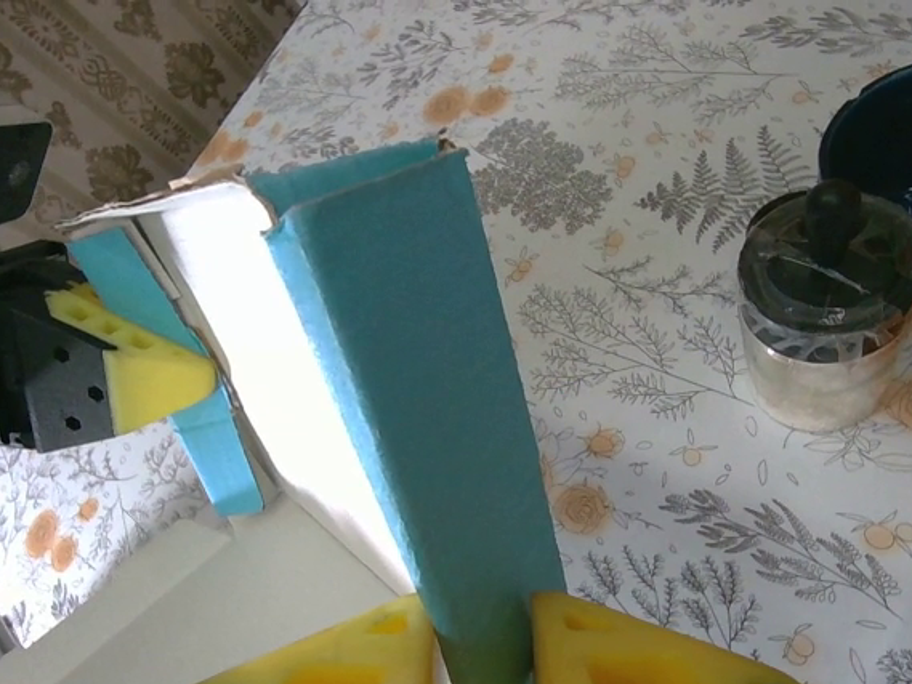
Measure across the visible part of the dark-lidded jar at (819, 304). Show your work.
True size ≈ 6.1 cm
Opposite edges: (739, 281), (908, 331)
Size in pixels = √((908 - 739)² + (331 - 281)²) = 176 px
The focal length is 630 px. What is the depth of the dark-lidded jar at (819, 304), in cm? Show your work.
Depth = focal length × true size / size in pixels = 630 × 6.1 / 176 = 21.8 cm
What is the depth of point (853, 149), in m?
0.28
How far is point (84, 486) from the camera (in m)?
0.53
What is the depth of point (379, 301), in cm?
6.5
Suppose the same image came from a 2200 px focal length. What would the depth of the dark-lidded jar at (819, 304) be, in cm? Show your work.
Depth = focal length × true size / size in pixels = 2200 × 6.1 / 176 = 76.2 cm
